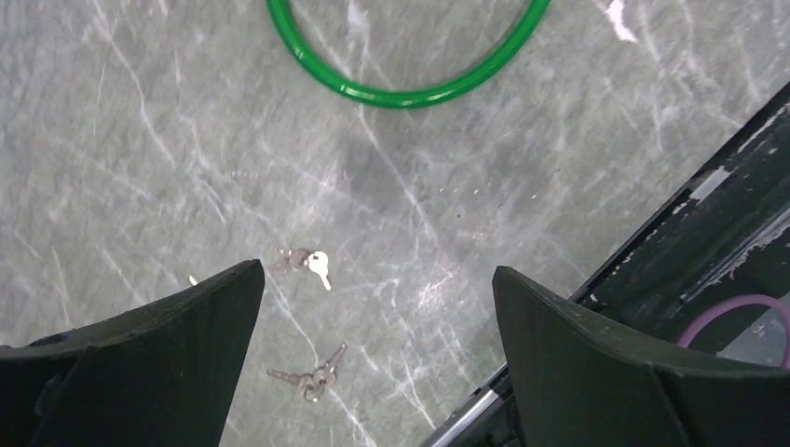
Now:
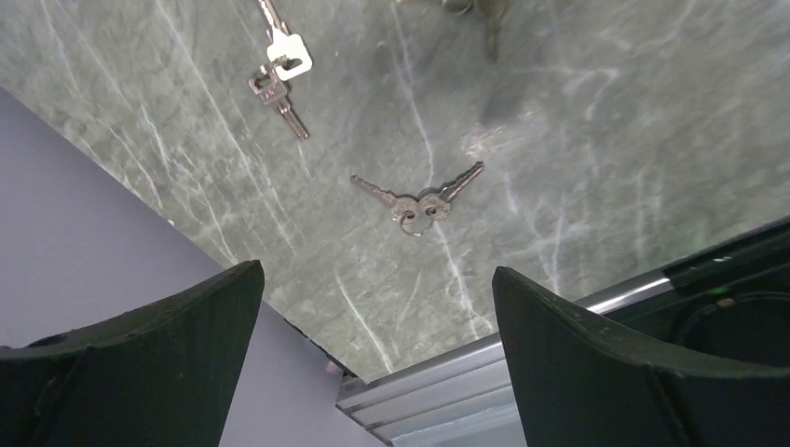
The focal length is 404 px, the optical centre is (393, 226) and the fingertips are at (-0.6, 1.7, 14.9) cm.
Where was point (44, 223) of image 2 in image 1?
out of view
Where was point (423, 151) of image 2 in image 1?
[307, 344]
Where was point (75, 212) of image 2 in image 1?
out of view
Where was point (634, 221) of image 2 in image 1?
[451, 357]
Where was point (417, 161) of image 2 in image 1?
[305, 351]
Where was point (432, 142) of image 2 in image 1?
[311, 338]
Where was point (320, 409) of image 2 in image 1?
out of view
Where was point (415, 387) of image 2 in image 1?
out of view
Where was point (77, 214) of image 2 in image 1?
out of view
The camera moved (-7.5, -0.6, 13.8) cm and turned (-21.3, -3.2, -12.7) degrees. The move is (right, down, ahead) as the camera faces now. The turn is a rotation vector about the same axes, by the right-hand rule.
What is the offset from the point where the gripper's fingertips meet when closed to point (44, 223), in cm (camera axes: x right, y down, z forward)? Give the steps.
Same point in image 1: out of view, so can't triangulate
Depth by eye ~ 24.3 cm
Right of the camera ~ -21.4 cm
Down from the camera ~ -0.1 cm
Offset = (right, down, depth) - fingertips = (-21.4, -0.1, 24.3) - (-0.6, 1.7, 14.9) = (-20.8, -1.8, 9.4) cm
Between the fingers? no
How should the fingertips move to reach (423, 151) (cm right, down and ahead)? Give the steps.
Same point in image 1: (307, 344)
Lens distortion: small
With the camera's turn undone = (307, 344) rotated by (21.3, 3.2, 12.7) degrees = (326, 173)
Disparity in x = 326 - 423 = -97 px
Pixels from centre = 326 - 393 = -67 px
Depth = (focal length * move right - pixels from centre * move ahead) / disparity = (404 * (-7.5) - (-67) * 13.8) / (-97) = (-3030 - (-924.6)) / (-97) = -2105.4 / (-97) = 21.7 cm
Right of the camera = (x - centre x) * depth / focal length = (423 - 393) * 21.7 / 404 = 1.6 cm
Down from the camera = (y - centre y) * depth / focal length = (151 - 226) * 21.7 / 404 = -4.0 cm
Offset = (right, down, depth) - fingertips = (1.6, -4.0, 21.7) - (-0.6, 1.7, 14.9) = (2.2, -5.7, 6.8) cm
Between the fingers? no
